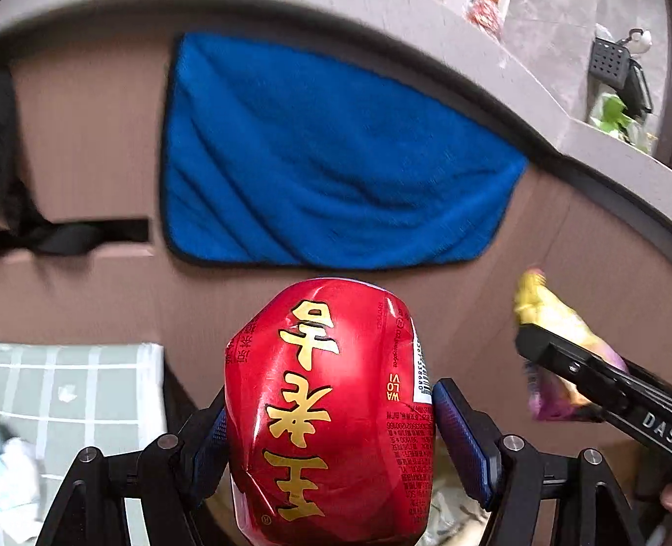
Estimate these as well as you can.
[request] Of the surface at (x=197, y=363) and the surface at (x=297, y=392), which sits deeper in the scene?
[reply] The surface at (x=197, y=363).
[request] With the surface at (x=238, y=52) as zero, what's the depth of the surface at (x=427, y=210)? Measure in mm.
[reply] Roughly 131 millimetres.
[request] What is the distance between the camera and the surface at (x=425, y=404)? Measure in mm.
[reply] Roughly 98 millimetres.
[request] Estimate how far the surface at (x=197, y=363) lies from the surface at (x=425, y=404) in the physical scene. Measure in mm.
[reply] Roughly 257 millimetres.
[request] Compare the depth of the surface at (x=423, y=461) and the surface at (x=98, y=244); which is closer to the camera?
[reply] The surface at (x=423, y=461).
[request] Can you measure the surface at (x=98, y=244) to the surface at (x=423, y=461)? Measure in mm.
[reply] Roughly 250 millimetres.
